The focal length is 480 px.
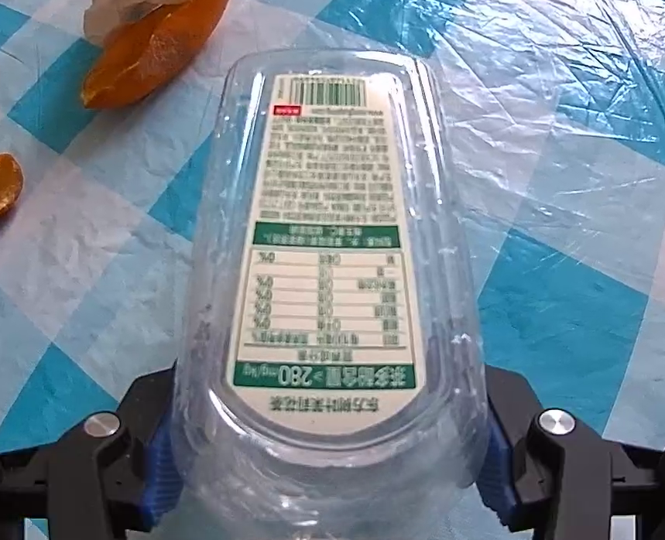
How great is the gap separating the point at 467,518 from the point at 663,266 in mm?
105

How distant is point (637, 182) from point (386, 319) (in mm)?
127

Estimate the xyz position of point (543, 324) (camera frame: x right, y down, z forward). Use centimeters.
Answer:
(6.4, 1.8, 13.5)

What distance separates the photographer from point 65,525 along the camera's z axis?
0.180ft

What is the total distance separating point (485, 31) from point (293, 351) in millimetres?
168

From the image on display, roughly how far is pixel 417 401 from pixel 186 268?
0.095 m

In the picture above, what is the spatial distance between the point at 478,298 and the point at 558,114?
0.083 m

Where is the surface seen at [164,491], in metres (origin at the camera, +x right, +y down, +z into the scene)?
(-0.030, 0.041, 0.077)

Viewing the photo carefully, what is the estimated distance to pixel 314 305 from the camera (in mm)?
87

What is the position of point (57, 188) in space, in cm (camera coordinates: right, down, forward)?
(-10.8, -2.9, 16.3)

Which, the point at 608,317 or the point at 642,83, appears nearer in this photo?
the point at 608,317

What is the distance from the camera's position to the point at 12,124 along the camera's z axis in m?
0.178

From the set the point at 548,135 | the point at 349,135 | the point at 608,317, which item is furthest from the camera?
the point at 548,135

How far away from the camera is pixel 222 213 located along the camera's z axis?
0.097 m

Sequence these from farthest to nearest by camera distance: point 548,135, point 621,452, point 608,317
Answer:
point 548,135
point 608,317
point 621,452

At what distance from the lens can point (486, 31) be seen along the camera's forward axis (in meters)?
0.180

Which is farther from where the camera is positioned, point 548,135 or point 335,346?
point 548,135

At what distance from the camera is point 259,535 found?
0.251ft

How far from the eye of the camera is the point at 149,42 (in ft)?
0.510

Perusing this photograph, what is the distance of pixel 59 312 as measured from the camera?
14.4 centimetres

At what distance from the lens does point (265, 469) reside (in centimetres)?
7.8

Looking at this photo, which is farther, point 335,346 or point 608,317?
point 608,317

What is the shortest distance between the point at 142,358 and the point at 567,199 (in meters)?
0.149
